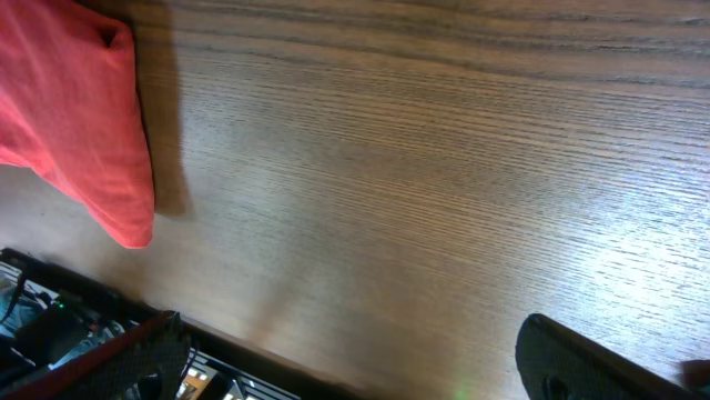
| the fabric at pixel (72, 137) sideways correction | 19.5 cm to the left |
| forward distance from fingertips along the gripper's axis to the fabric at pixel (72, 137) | 17.0 cm |
